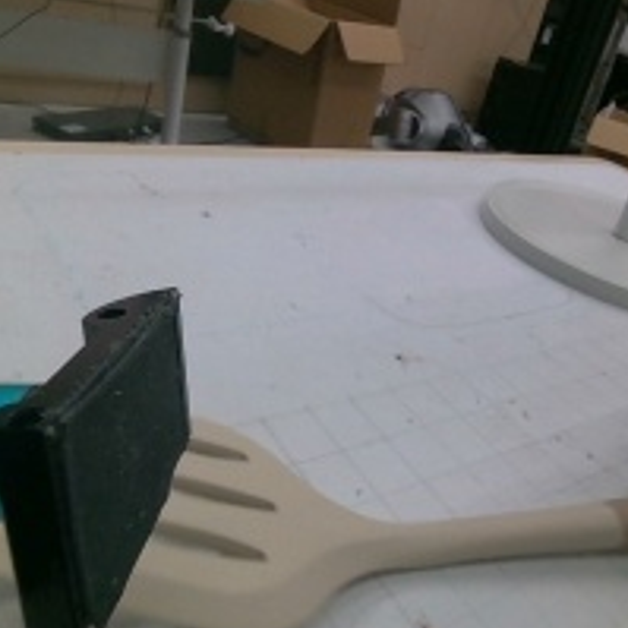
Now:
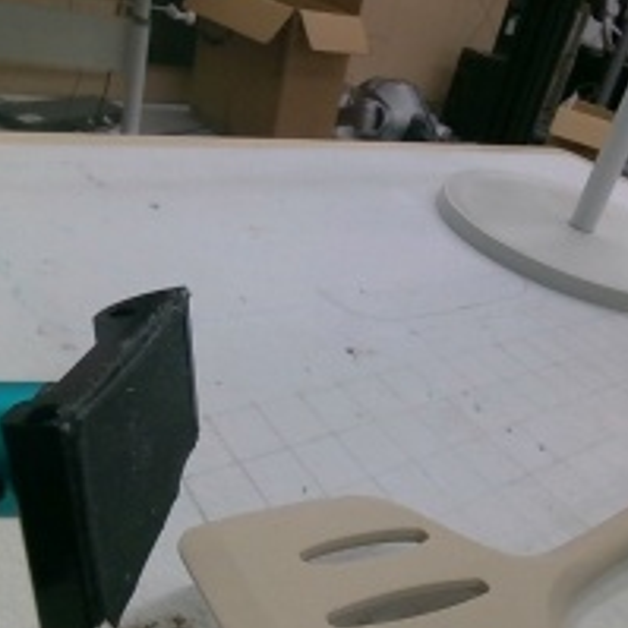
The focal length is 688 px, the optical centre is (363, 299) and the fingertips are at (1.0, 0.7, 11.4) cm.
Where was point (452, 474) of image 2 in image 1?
[503, 481]
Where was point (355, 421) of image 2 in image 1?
[406, 426]
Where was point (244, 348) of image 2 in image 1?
[296, 353]
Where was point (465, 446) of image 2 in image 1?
[515, 453]
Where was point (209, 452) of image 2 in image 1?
[266, 454]
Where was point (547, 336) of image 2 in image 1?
[593, 345]
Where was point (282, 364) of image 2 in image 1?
[333, 369]
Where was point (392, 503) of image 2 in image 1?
[445, 507]
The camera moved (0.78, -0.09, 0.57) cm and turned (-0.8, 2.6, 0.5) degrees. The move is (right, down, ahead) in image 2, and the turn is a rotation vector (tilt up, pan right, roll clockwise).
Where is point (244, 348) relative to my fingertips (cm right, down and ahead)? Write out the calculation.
Match in image 1: (296, 353)
Lens distortion: small
Corrected for the turn = (296, 353) rotated by (0.8, -2.6, -0.5) degrees = (265, 344)
Disparity in x = 265 − 244 = 21 px
Pixels from centre = 265 − 363 = -98 px
Depth = (focal length × move right − pixels from centre × move ahead) ÷ disparity = (688 × 0.78 − (-98) × 0.57) ÷ 21 = (536.64 − (-55.86)) ÷ 21 = 592.5 ÷ 21 = 28.2 cm
Right of the camera = (x − centre x) × depth ÷ focal length = (244 − 363) × 28.2 ÷ 688 = -4.9 cm
Down from the camera = (y − centre y) × depth ÷ focal length = (348 − 299) × 28.2 ÷ 688 = 2.0 cm
Offset = (right, down, depth) − fingertips = (-4.9, 2.0, 28.2) − (1.0, 0.7, 11.4) = (-5.9, 1.3, 16.8) cm
Between the fingers? no
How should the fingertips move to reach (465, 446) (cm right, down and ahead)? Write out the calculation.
Match in image 1: (515, 453)
Lens distortion: small
Corrected for the turn = (515, 453) rotated by (0.8, -2.6, -0.5) degrees = (483, 440)
Disparity in x = 483 − 465 = 18 px
Pixels from centre = 483 − 363 = 120 px
Depth = (focal length × move right − pixels from centre × move ahead) ÷ disparity = (688 × 0.78 − 120 × 0.57) ÷ 18 = (536.64 − 68.4) ÷ 18 = 468.24 ÷ 18 = 26.0 cm
Right of the camera = (x − centre x) × depth ÷ focal length = (465 − 363) × 26.0 ÷ 688 = 3.9 cm
Down from the camera = (y − centre y) × depth ÷ focal length = (446 − 299) × 26.0 ÷ 688 = 5.6 cm
Offset = (right, down, depth) − fingertips = (3.9, 5.6, 26.0) − (1.0, 0.7, 11.4) = (2.9, 4.9, 14.6) cm
Between the fingers? no
